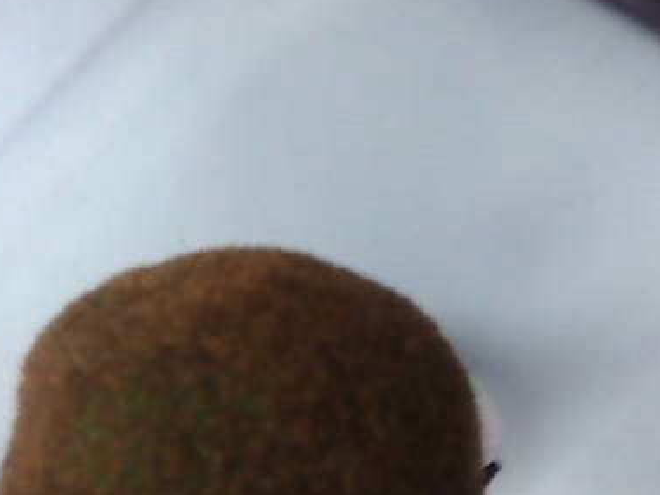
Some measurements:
Estimate the distance that separates the point at column 491, row 232 and the fuzzy brown kiwi at column 236, row 449. I need it in inches. Round it. -> 5 inches
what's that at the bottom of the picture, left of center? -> a kiwi
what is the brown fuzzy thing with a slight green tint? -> it's a kiwi fruit.
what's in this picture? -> a close-up of a fuzzy brown kiwi against a plain, blurry whitish surface.
Under 13 inches from the camera, the point at column 134, row 189? (yes/no) -> yes
